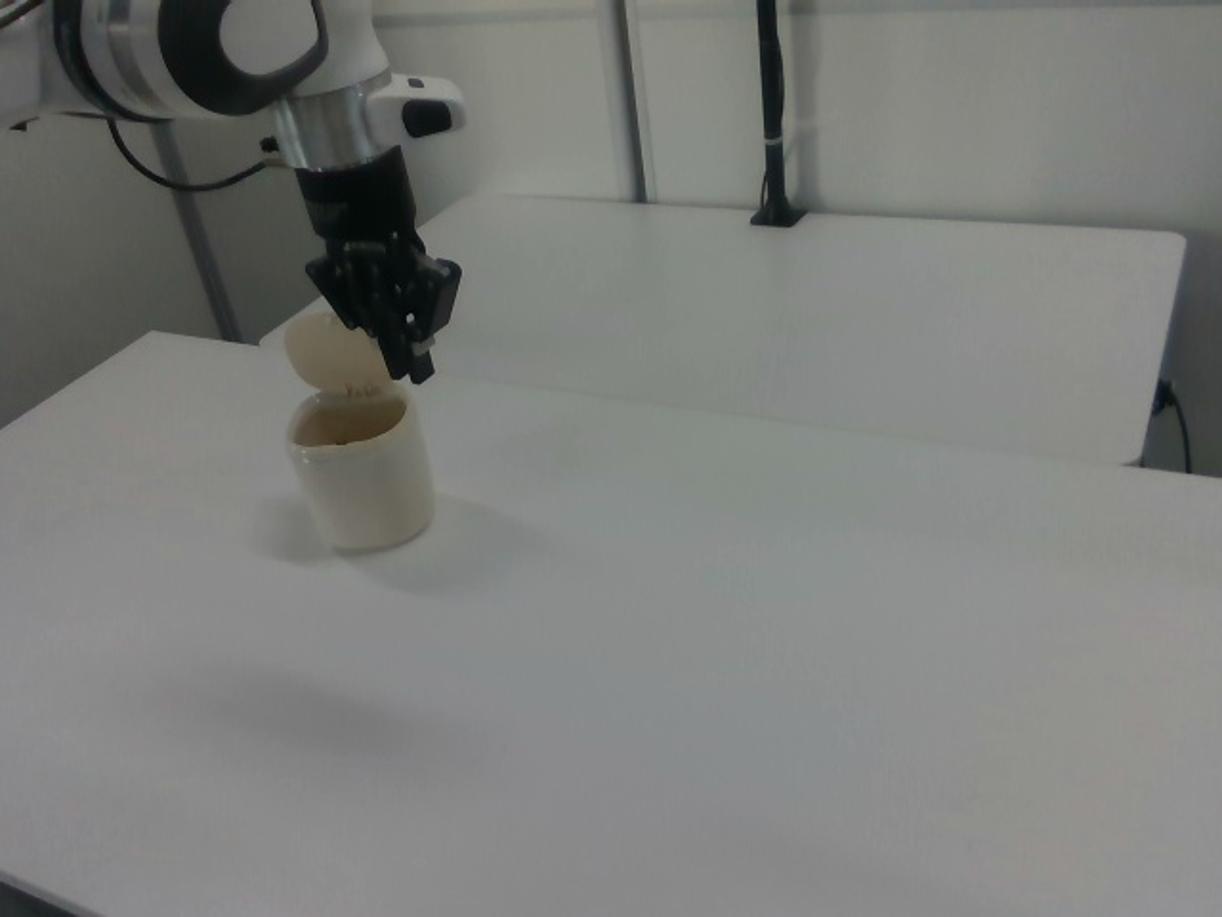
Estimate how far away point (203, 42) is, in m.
0.65
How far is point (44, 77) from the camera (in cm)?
69.5
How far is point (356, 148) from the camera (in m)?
0.76
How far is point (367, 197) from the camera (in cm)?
78.7
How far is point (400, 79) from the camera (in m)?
0.79
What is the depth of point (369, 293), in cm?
85.7
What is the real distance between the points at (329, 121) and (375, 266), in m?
0.11
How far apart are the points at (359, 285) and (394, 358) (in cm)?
6.8
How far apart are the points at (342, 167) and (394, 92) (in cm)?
6.2
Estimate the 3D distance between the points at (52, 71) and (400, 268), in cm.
24.6
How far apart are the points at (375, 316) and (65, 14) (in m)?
0.28
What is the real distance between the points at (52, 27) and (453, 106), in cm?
24.4
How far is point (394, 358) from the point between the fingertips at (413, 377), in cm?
2.1
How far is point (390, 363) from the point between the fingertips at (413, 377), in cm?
2.1
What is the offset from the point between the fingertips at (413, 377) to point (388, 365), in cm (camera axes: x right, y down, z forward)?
-1.8, -0.8, -0.9
